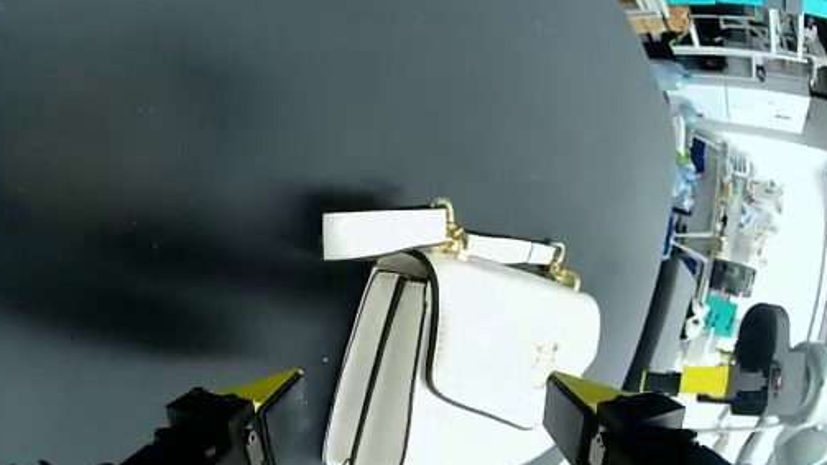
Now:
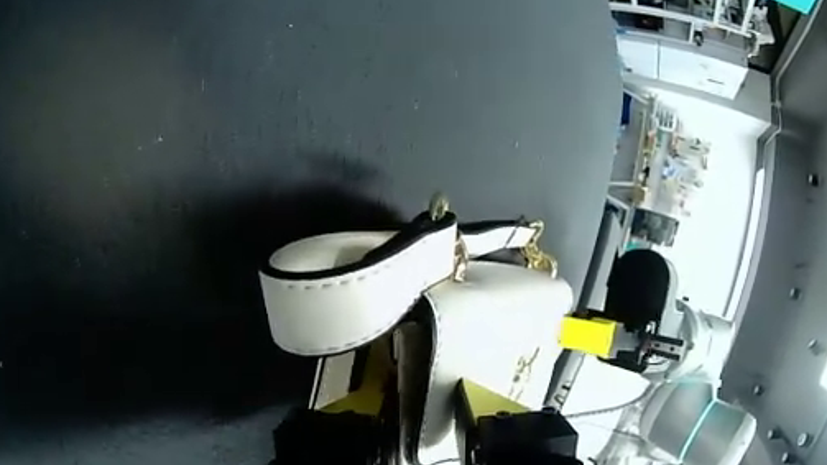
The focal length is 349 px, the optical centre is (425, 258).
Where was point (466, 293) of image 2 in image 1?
[469, 268]
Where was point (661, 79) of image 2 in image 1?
[732, 122]
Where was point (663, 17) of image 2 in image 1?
[725, 55]
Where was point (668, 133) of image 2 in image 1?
[743, 179]
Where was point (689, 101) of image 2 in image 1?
[760, 141]
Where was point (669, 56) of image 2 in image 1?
[736, 96]
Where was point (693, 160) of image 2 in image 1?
[768, 204]
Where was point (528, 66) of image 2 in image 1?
[543, 112]
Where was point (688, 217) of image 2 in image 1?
[764, 265]
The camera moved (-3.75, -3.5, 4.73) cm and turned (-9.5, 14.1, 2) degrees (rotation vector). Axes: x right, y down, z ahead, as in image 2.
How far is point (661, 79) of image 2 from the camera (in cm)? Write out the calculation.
Match in image 1: (732, 122)
Lens distortion: too large to triangulate
Depth by eye ≈ 304.3 cm
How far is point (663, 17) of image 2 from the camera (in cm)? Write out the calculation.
Match in image 1: (725, 55)
Lens distortion: too large to triangulate
Depth by eye ≈ 218.1 cm
